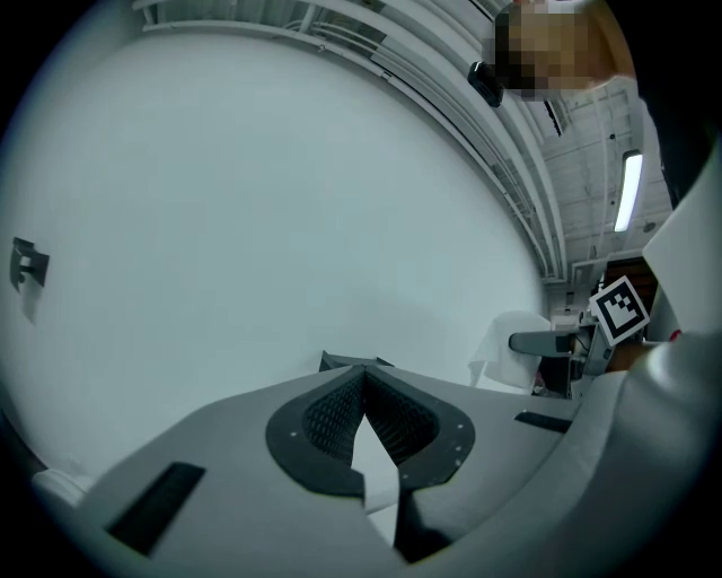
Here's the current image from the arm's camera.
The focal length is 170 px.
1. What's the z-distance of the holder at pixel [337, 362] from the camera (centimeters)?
That's 39 centimeters.
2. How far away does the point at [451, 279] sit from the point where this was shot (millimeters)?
Around 711 millimeters.
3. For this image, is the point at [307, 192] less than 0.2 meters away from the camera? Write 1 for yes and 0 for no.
0
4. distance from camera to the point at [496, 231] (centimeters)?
Maybe 111 centimeters.
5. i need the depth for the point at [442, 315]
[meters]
Approximately 0.66 meters.
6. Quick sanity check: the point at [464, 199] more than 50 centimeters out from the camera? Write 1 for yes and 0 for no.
1
